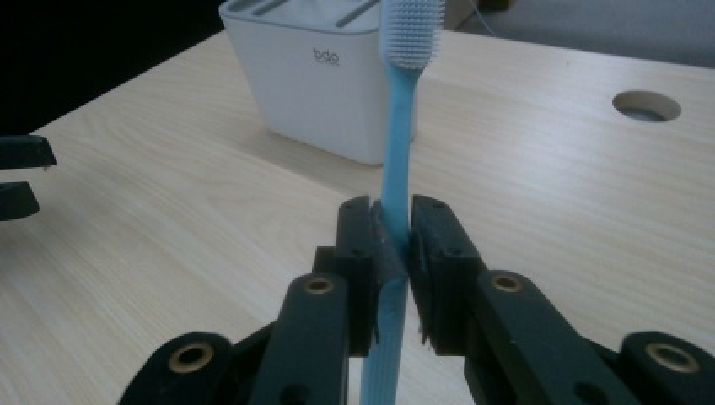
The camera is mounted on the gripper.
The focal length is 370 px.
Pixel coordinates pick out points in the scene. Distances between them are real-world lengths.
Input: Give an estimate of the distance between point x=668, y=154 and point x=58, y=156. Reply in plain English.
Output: The Euclidean distance from point x=668, y=154 to point x=58, y=156 measures 546 millimetres.
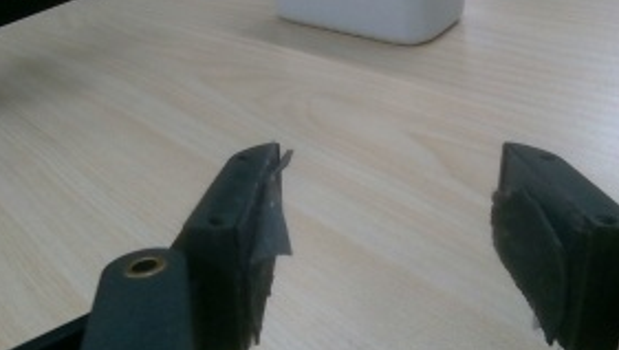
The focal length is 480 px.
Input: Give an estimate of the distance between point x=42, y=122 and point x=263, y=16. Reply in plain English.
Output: The Euclidean distance from point x=42, y=122 to point x=263, y=16 measures 174 millimetres.
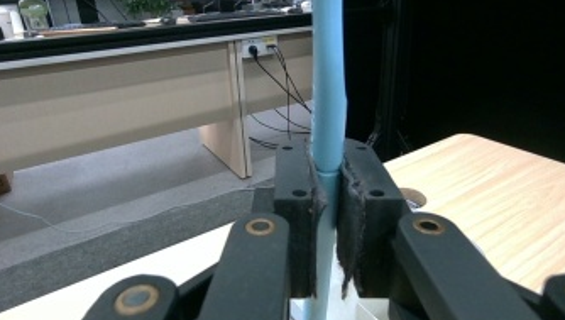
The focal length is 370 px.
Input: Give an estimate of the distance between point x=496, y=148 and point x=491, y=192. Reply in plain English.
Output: The Euclidean distance from point x=496, y=148 to point x=491, y=192 measures 140 millimetres.
